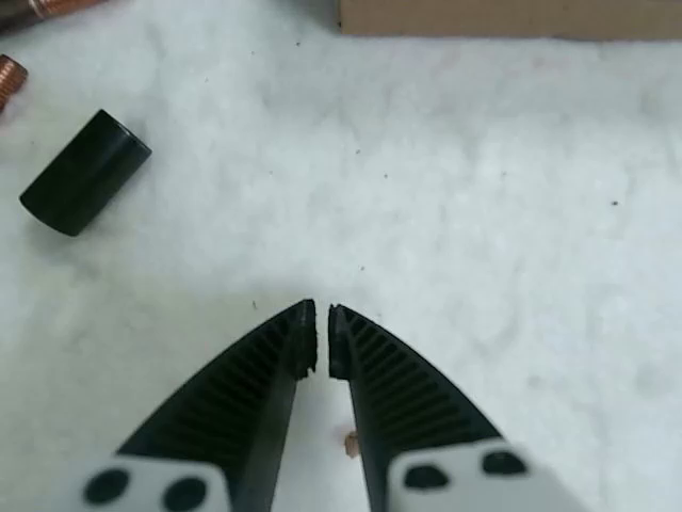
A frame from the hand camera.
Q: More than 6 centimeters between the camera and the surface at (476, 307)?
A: Yes.
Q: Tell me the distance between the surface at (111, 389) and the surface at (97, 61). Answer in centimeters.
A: It's about 9.7 centimeters.
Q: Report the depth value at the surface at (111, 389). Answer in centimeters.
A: Maybe 13.5 centimeters.
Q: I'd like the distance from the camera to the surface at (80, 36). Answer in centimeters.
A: It's roughly 14.7 centimeters from the lens.
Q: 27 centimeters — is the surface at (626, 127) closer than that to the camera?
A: Yes.
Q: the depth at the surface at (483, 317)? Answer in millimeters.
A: It's 135 millimeters away.
